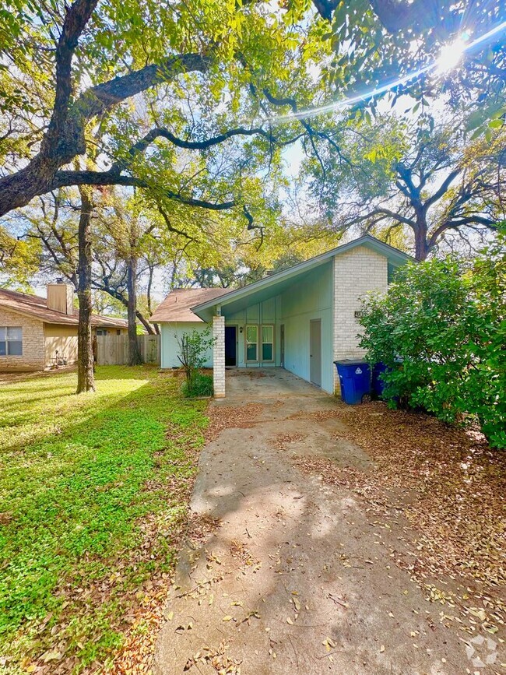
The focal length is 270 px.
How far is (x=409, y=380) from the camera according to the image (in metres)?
5.16

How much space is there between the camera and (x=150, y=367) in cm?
1420

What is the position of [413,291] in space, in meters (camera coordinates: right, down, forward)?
(3.33, -0.95, 5.50)

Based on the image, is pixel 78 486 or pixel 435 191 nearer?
pixel 78 486

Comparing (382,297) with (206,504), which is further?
(382,297)

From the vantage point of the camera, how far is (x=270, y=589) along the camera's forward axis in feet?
6.95

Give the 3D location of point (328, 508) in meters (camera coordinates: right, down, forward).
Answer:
(0.88, 1.99, 3.09)

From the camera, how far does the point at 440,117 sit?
23.3ft

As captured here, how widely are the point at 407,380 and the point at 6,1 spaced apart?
800cm

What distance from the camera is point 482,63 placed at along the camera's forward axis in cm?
281

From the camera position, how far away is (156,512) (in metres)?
3.04

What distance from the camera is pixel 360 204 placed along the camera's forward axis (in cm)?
1234

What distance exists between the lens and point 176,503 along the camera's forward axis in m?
3.20

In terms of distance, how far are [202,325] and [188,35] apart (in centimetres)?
1058

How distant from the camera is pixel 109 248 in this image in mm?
15695

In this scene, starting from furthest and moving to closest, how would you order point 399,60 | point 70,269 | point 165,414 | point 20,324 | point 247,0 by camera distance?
point 70,269
point 20,324
point 165,414
point 247,0
point 399,60

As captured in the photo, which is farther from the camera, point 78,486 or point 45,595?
point 78,486

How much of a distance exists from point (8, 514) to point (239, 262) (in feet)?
63.8

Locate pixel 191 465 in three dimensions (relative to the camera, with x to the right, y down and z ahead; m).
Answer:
(-0.95, 1.99, 4.13)

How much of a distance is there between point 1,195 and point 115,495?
178 inches

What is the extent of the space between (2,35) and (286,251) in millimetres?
13035

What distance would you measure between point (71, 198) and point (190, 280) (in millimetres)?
15531

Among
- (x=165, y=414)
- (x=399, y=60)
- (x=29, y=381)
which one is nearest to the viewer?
(x=399, y=60)
